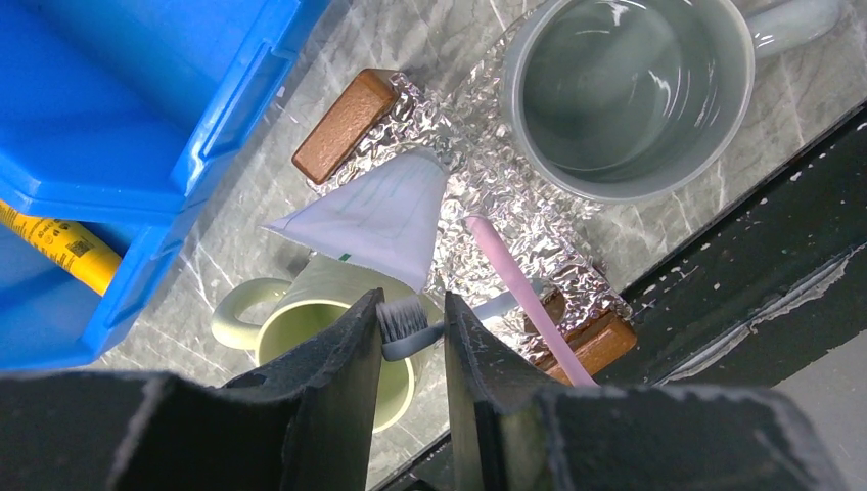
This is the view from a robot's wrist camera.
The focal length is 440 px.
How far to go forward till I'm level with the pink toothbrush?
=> 64 mm
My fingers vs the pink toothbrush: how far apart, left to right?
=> right: 34 mm
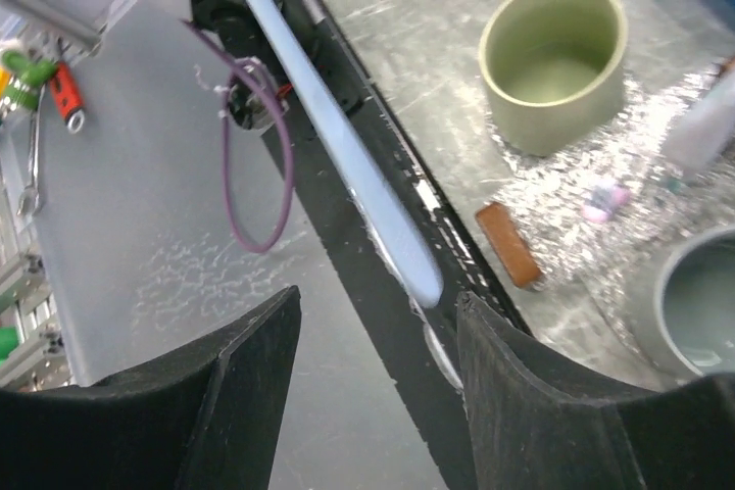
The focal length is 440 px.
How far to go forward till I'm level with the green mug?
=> 276 mm
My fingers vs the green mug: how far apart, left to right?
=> right: 136 mm
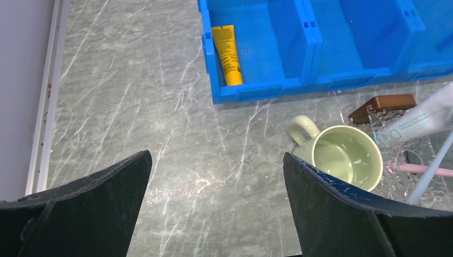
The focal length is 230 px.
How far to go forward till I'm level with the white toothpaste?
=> 107 mm
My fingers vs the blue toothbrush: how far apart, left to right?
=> right: 261 mm
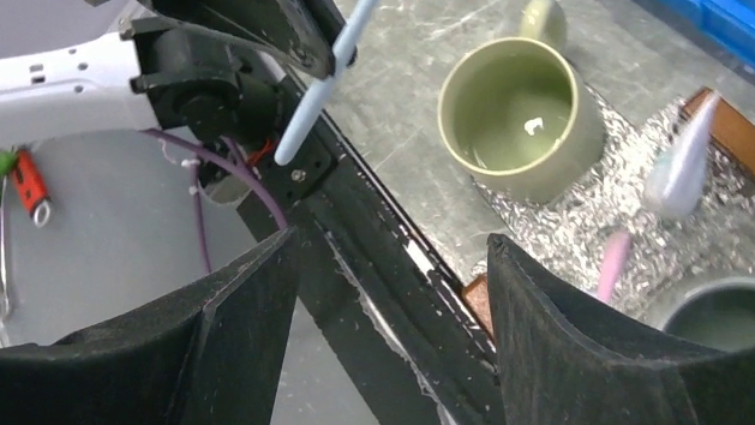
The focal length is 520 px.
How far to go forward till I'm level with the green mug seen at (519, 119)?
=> 219 mm
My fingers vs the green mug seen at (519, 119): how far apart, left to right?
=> right: 91 mm
